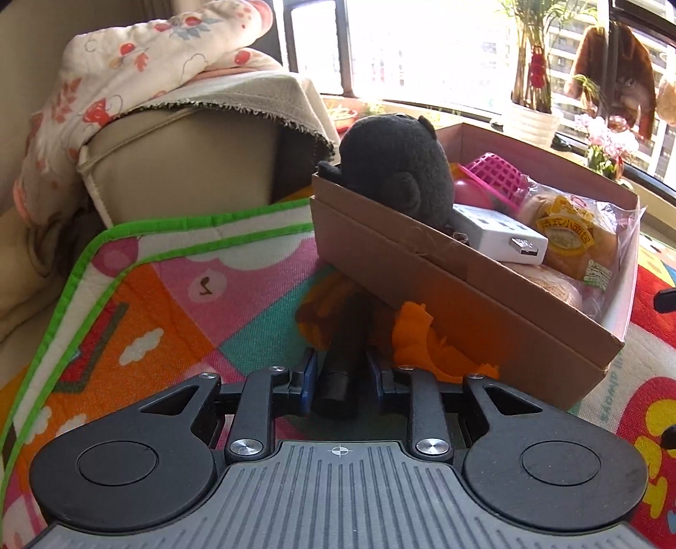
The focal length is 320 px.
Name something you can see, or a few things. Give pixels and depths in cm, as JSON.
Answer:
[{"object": "cardboard box", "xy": [486, 304], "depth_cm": 13.1}, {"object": "black plush toy", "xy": [393, 169], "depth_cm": 16.0}, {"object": "flowered blanket", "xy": [127, 72], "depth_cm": 21.8}, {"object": "pink plastic basket", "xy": [499, 173], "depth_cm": 22.4}, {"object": "white power adapter", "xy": [503, 237], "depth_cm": 15.8}, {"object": "play mat", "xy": [178, 296], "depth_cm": 21.6}]

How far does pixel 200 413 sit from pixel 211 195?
242 mm

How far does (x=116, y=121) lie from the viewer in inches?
8.29

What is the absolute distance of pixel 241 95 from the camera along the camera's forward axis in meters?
0.231

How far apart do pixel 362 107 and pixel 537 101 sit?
4.377ft

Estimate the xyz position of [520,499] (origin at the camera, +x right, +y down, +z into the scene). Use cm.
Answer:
(3.3, 4.0, 4.0)

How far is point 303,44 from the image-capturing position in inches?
92.23

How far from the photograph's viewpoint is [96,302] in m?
0.204

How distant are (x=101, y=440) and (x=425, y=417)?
0.080 metres

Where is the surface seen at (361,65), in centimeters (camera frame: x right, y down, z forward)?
(18.5, -177.0, 218.2)

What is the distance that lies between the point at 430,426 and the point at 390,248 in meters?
0.111

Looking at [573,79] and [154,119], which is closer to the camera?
[154,119]

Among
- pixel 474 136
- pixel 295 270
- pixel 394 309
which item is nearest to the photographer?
pixel 394 309

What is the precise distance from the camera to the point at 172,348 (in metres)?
0.182

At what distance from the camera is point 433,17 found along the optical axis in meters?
1.555

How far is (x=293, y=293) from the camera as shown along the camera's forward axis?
0.696 ft

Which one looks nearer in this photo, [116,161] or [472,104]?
[116,161]

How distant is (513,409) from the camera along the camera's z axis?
0.243 feet
